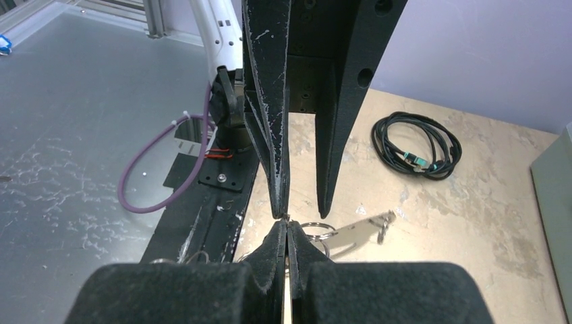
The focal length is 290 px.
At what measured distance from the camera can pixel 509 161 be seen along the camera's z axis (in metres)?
0.618

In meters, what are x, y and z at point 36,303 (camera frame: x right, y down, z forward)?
(-0.286, 0.153, 0.324)

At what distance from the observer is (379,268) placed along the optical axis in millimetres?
34

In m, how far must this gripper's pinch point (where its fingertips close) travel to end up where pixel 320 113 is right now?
0.069

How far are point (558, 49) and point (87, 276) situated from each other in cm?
90.6

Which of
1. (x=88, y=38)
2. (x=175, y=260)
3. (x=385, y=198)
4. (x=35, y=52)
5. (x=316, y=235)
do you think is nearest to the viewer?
(x=175, y=260)

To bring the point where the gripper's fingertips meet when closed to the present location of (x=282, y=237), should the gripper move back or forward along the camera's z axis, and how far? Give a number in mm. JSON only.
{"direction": "back", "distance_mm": 37}

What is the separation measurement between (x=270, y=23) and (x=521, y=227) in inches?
23.53

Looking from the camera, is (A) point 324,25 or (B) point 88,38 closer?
(A) point 324,25

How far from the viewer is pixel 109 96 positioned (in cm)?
52.5

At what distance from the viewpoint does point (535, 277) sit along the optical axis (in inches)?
18.12

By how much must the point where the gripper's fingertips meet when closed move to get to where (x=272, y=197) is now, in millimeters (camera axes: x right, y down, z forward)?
(-8, -9, 10)

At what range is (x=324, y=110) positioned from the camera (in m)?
0.170

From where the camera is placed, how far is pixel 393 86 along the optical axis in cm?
70.0

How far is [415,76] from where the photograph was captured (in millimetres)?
675

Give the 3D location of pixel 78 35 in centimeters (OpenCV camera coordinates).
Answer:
(-45.3, -27.7, 61.5)

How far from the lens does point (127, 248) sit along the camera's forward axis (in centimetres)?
37.5

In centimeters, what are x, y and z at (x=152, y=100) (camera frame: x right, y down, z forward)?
(-25.7, -12.0, 53.7)

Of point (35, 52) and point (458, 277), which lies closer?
point (458, 277)

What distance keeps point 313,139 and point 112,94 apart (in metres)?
0.376

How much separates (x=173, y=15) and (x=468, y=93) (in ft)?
2.305

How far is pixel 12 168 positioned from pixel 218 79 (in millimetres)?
323

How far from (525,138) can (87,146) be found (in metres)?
0.895

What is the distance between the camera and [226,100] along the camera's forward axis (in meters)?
0.388

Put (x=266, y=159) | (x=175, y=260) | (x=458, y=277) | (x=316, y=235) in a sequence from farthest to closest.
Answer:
(x=316, y=235) → (x=175, y=260) → (x=266, y=159) → (x=458, y=277)

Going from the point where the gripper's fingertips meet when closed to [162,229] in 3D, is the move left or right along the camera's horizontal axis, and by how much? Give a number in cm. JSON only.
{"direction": "left", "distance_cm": 17.5}
